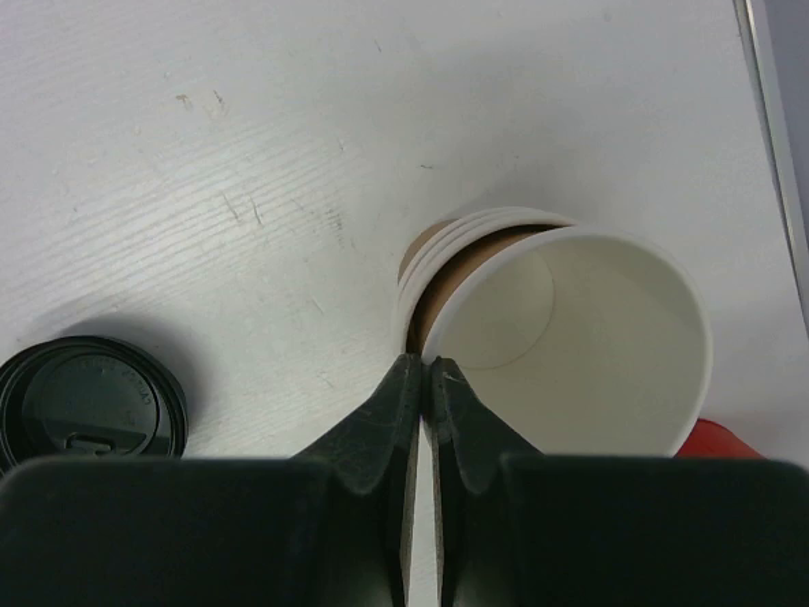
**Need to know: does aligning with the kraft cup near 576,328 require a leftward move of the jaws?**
Nope

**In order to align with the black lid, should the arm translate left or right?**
left

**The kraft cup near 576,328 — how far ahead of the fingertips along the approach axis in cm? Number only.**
5

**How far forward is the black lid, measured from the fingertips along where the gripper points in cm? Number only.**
5

